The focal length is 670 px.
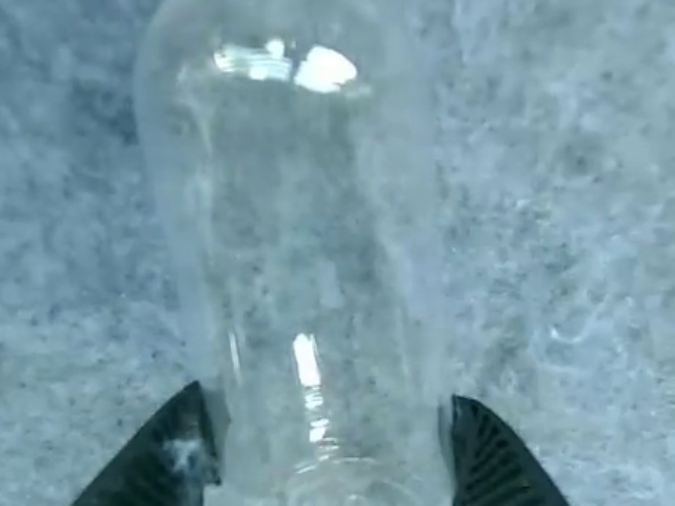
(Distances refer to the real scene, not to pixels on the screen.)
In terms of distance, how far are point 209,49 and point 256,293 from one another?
41 mm

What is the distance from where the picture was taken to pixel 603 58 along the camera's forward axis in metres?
0.113

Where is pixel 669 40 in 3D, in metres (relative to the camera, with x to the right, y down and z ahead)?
(0.056, -0.035, 0.112)

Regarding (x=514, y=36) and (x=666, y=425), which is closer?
(x=514, y=36)

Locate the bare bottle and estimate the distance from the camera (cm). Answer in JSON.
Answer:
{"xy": [298, 225], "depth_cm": 11.5}

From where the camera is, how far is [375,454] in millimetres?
130

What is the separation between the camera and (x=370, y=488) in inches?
5.17

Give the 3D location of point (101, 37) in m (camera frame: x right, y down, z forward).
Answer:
(-0.039, -0.035, 0.113)

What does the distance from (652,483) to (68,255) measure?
0.128 m

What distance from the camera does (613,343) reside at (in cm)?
12.9

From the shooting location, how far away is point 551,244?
0.405 ft

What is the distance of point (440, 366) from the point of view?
0.421 feet

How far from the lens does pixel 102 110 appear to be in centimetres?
11.7

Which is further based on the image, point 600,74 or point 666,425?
point 666,425

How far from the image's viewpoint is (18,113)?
118 millimetres

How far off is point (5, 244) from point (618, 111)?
112mm

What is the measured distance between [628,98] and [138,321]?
0.322 feet
